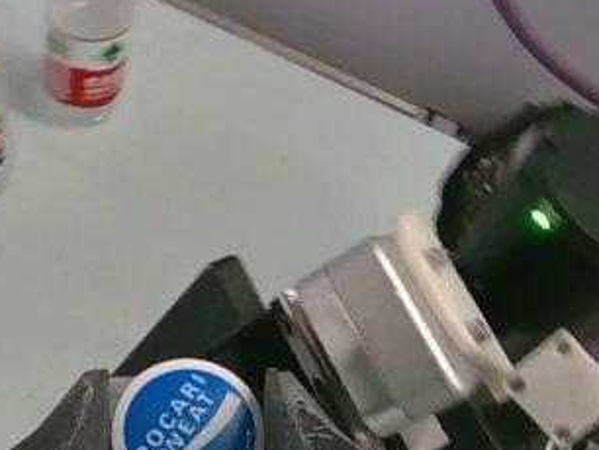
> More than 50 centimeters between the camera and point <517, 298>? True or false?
false
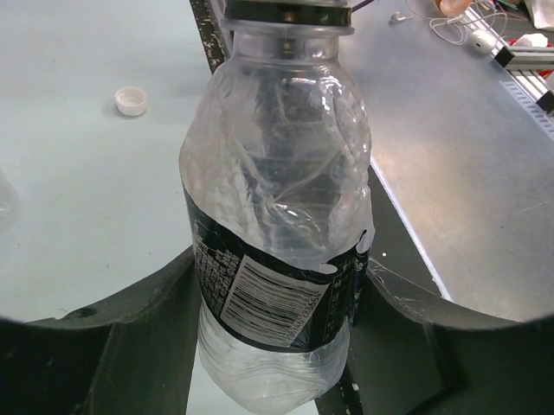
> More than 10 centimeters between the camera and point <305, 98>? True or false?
false
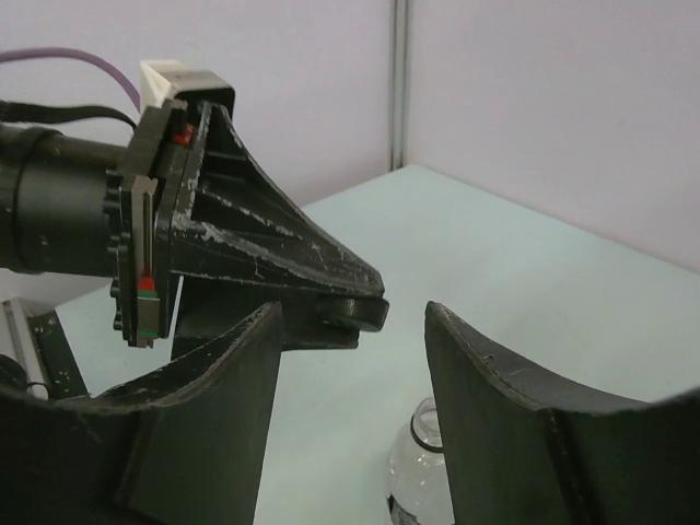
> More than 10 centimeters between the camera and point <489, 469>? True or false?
false
